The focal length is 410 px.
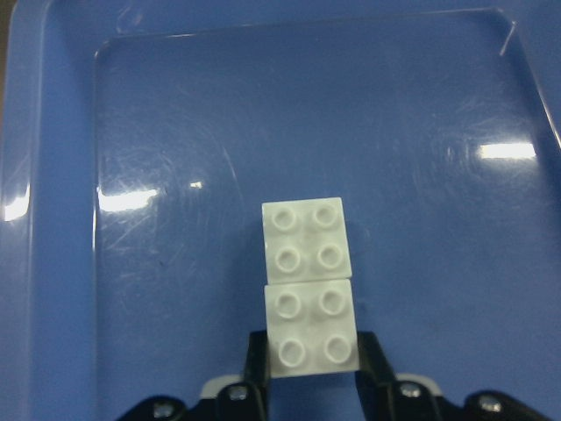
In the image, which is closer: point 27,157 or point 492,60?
point 27,157

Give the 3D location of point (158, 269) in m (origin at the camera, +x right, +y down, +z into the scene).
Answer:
(-0.052, 0.025, 0.172)

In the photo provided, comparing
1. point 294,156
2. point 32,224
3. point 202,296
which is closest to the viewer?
point 32,224

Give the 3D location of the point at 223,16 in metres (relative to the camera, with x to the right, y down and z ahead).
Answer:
(-0.029, -0.098, 0.205)

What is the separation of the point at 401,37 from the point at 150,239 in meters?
0.16

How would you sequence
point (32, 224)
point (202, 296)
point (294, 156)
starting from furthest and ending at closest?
point (294, 156), point (202, 296), point (32, 224)

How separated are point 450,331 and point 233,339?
0.292ft

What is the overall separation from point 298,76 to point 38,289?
0.478 feet

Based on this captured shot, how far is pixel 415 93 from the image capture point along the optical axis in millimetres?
201

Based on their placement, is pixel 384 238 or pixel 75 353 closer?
pixel 75 353

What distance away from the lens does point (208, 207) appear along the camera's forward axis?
0.594 feet

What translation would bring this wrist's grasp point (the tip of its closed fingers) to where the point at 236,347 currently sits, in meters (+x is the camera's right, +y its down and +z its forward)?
(-0.030, -0.003, 0.004)

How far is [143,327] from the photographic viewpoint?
0.17 m

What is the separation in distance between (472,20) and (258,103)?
0.12 metres

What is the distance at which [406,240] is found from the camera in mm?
179

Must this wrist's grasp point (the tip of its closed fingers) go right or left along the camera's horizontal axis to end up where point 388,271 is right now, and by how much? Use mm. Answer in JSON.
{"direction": "right", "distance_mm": 34}

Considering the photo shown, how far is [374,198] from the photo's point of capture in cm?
18.5

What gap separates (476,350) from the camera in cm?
16.6

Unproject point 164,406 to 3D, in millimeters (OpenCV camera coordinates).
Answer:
(-30, 50, 104)

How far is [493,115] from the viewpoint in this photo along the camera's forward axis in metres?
0.20

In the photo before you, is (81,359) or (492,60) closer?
(81,359)

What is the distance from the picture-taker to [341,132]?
0.636 feet

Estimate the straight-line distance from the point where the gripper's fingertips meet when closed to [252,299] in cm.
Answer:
3.3

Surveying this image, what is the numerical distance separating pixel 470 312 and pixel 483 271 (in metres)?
0.02

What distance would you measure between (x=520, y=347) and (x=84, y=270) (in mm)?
182

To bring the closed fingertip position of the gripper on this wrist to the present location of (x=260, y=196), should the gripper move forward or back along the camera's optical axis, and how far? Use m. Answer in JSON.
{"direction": "forward", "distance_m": 0.023}

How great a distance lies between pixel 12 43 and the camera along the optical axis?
16.9 centimetres
